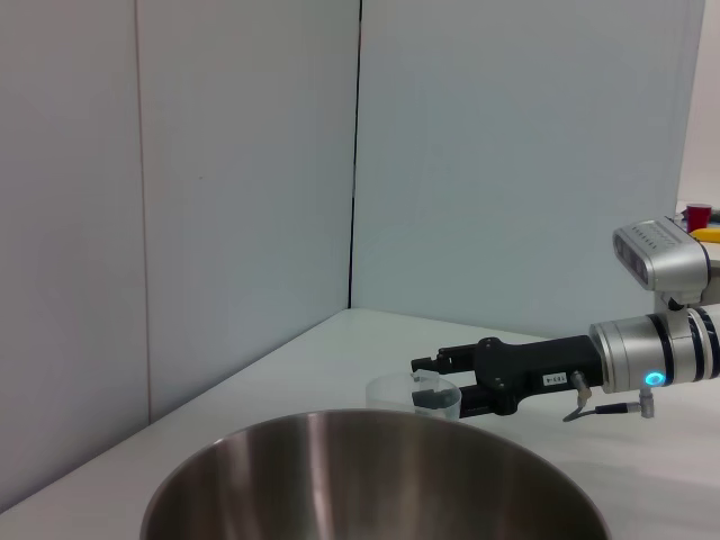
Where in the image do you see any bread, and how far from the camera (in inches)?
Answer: not in this picture
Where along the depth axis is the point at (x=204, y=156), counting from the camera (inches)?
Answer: 25.2
